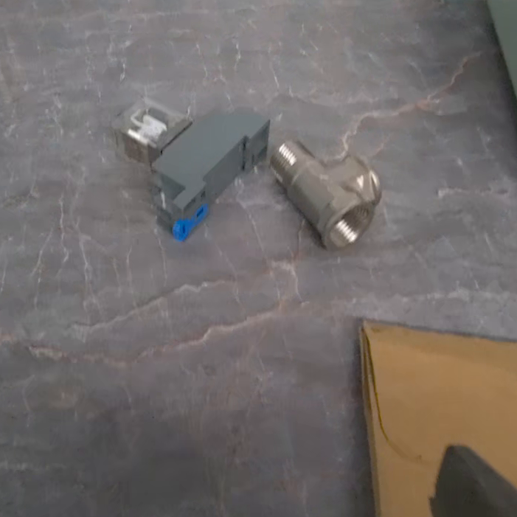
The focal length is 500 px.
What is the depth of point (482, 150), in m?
0.260
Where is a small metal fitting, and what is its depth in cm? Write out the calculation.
Location: (334, 192)
Opposite edges: (300, 142), (364, 230)
Size in the image = sqrt((364 - 300)^2 + (230 - 142)^2) = 109 px
Real size ≈ 4.9 cm
Distance = focal length * real size / size in the image = 500 * 4.9 / 109 = 22.5 cm
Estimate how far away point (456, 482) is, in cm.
8.8
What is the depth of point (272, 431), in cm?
17.2
